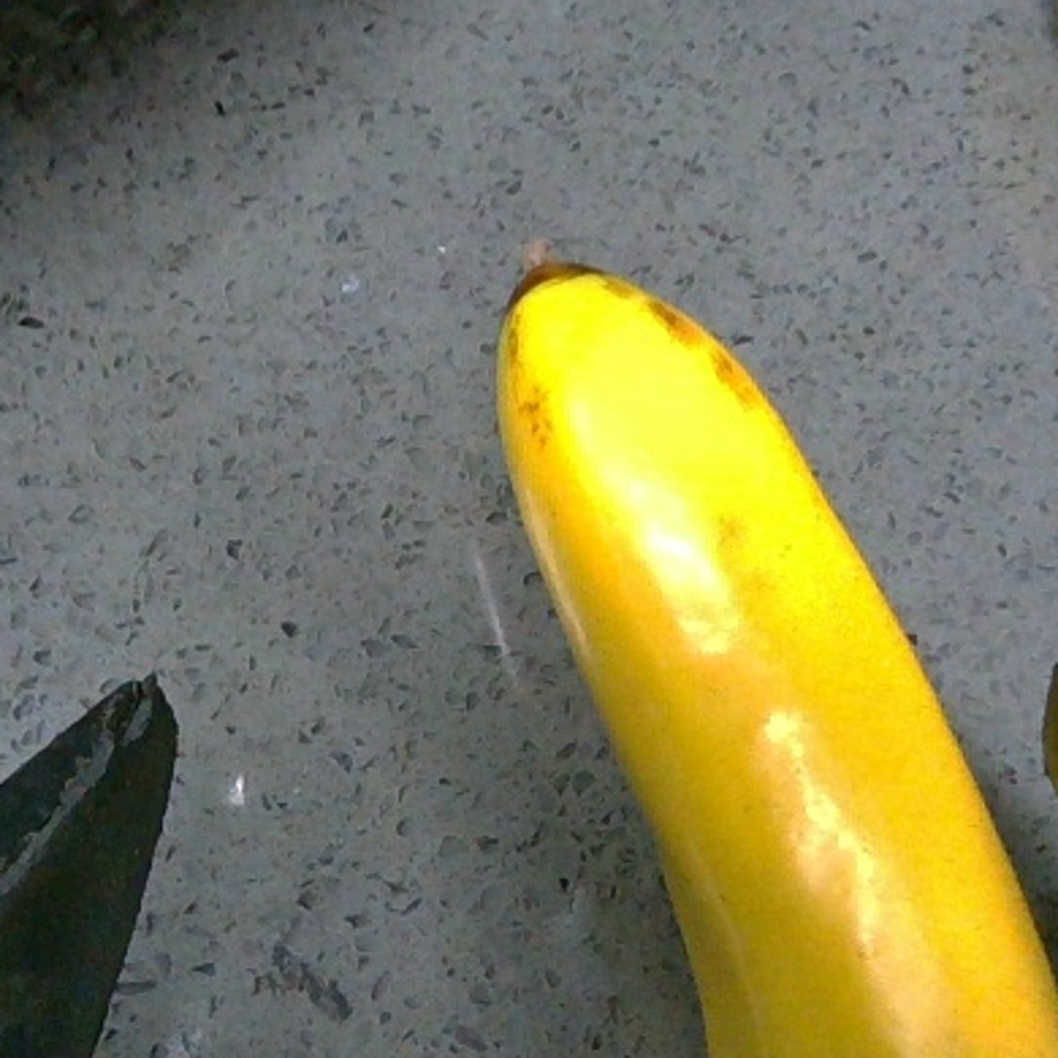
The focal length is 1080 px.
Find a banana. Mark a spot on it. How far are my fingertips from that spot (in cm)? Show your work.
Where the fingertips would meet: pixel (574, 700), depth: about 10.0 cm
Banana: pixel (864, 953), depth: about 11.1 cm
Ahead = object depth - fingertip depth = 11.1 - 10.0 = 1.1 cm
Right of the fingertips: about 3.1 cm
Down from the fingertips: about 2.9 cm
Distance = sqrt(ahead^2 + right^2 + down^2) = sqrt(1.1^2 + 3.1^2 + 2.9^2) = 4.4 cm
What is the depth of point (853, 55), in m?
0.202
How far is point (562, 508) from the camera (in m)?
0.131
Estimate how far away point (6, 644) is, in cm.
13.9
